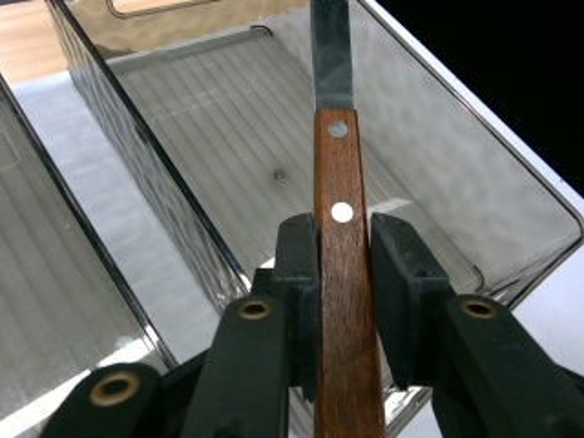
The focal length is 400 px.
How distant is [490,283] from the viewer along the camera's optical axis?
238 millimetres

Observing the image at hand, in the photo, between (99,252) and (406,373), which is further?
(99,252)

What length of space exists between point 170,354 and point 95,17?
197 millimetres

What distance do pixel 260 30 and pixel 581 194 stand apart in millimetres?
314

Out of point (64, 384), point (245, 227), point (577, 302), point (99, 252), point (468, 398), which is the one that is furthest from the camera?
point (577, 302)

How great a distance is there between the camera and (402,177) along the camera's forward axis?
26.6cm

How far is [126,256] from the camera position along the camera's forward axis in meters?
0.207

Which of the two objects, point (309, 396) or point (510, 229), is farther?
point (510, 229)

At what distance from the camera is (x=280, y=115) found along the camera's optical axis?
275 millimetres

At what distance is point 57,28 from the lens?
20.9cm

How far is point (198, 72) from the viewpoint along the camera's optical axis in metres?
0.278

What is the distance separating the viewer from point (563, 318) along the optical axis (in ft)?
0.799

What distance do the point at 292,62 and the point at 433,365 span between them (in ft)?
0.905

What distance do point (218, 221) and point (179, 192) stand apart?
7.9 cm

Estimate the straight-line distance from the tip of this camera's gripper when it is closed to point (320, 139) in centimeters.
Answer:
3.2

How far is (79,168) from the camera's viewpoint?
225 millimetres

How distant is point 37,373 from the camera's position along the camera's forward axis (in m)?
0.173

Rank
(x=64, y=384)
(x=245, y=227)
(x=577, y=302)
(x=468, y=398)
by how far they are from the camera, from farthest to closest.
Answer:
(x=577, y=302)
(x=245, y=227)
(x=64, y=384)
(x=468, y=398)

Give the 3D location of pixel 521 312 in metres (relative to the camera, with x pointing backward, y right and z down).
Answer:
(-0.239, 0.143, 0.059)

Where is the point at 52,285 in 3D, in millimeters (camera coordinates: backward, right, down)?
(-191, -113, 31)

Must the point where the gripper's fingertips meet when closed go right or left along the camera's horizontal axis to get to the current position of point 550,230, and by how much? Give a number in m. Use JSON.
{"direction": "right", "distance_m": 0.117}

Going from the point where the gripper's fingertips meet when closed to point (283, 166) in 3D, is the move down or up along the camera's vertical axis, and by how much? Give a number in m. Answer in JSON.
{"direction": "up", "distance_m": 0.041}

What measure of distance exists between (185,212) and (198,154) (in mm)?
95

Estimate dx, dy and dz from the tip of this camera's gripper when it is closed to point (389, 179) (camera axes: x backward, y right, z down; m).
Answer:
(-0.153, 0.052, -0.034)

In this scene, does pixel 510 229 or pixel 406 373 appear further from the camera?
pixel 510 229

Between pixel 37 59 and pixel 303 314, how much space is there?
0.272m

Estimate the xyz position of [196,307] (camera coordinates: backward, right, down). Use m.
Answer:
(-0.201, -0.048, 0.045)
